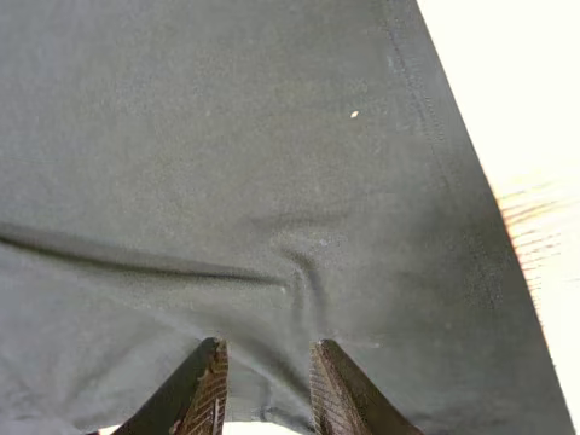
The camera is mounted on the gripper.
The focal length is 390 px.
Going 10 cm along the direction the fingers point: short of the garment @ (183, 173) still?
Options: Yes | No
Yes
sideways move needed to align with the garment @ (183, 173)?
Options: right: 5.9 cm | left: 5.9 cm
left: 5.9 cm
